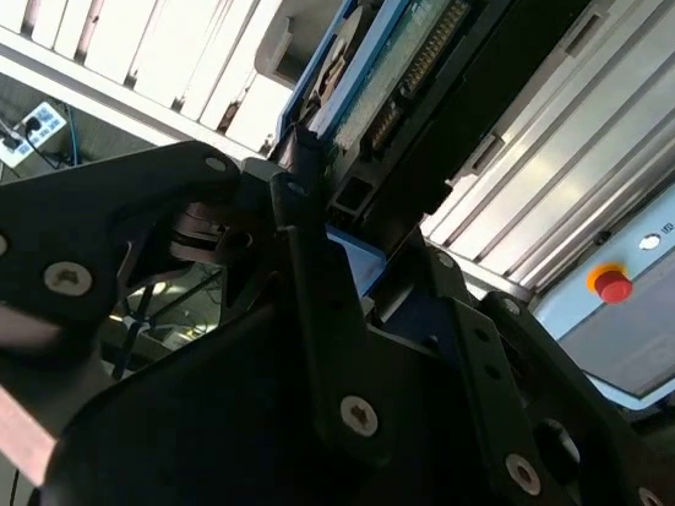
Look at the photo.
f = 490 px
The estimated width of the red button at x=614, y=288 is 3.0 centimetres.
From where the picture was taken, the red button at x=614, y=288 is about 43.7 centimetres away.
